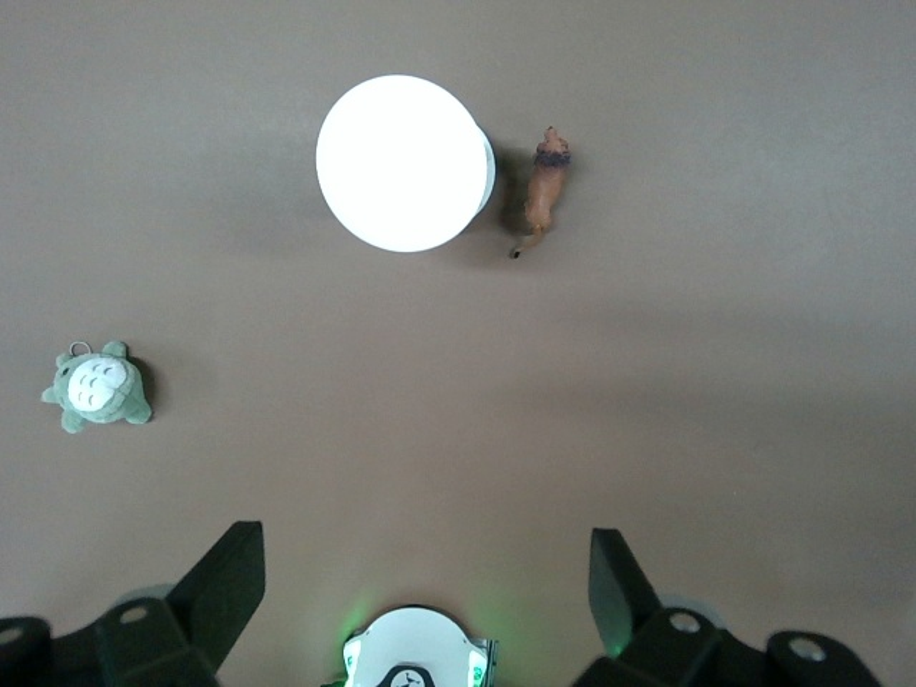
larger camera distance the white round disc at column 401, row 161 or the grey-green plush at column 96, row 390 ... The grey-green plush
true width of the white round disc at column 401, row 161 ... 11.6 cm
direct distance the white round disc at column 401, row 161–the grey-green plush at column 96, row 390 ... 45.4 cm
